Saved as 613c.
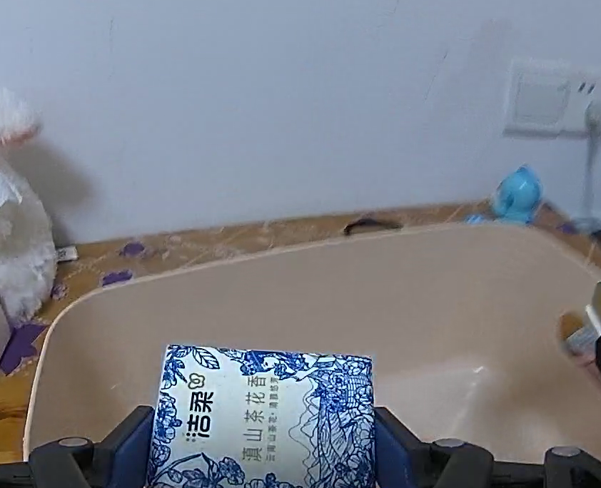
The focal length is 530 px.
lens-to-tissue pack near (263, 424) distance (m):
0.129
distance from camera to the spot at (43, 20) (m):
0.413
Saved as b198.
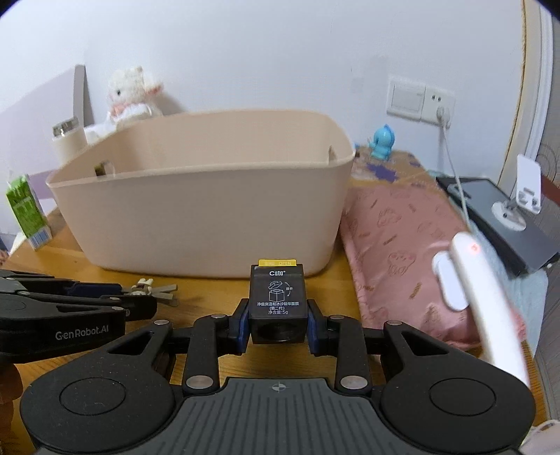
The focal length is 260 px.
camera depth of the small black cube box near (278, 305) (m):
0.123
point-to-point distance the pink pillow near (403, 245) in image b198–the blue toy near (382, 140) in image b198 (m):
0.360
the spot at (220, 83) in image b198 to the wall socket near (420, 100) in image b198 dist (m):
0.453
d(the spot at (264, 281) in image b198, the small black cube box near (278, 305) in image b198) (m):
0.016
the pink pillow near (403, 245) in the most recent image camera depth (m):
0.194
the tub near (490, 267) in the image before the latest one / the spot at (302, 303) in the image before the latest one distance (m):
0.127
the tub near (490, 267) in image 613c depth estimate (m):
0.331
